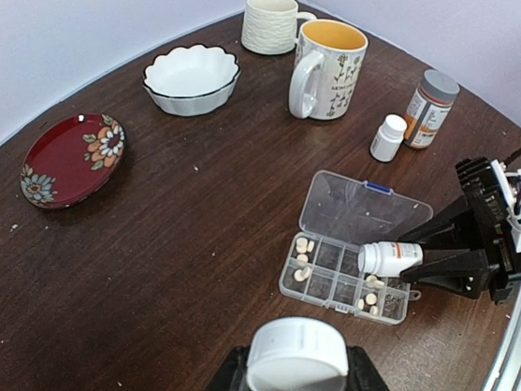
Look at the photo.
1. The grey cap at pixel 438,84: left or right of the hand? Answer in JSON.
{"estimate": "right"}
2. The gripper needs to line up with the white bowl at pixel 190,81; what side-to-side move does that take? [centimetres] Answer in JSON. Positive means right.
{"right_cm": -16.2}
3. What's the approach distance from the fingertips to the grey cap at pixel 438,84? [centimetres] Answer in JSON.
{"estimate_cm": 31.5}
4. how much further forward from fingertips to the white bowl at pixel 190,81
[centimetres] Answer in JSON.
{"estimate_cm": 40.7}
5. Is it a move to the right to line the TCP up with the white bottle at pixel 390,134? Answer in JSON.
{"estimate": true}
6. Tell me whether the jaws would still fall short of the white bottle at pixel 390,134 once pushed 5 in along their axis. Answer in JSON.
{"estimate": true}
